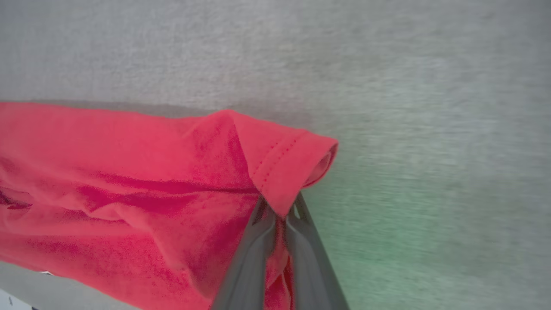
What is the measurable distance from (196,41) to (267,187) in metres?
0.095

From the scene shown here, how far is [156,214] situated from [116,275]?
0.059 m

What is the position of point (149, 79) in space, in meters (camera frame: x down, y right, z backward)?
(-0.045, -0.078, -0.129)

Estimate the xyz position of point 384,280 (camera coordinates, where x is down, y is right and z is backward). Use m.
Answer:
(0.064, 0.054, -0.105)

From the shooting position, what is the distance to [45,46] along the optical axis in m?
0.155

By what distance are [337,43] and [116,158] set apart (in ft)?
0.470

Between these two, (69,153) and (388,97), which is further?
(69,153)

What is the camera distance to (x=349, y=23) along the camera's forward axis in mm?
101

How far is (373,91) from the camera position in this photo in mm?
100

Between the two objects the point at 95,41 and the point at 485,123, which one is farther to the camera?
the point at 95,41

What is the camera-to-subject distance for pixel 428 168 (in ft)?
0.316

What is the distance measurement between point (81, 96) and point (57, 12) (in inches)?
2.94

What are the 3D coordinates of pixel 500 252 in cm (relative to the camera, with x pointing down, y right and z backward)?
(4.5, 10.2, -9.1)

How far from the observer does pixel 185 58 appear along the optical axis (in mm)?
122

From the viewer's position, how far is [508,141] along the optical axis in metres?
0.088

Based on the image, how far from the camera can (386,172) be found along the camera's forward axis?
0.330 ft

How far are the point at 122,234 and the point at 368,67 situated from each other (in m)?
0.177

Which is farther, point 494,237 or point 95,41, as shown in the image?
point 95,41

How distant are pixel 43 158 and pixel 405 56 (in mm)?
236

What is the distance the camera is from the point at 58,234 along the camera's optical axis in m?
0.147

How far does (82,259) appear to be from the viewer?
14.3 cm
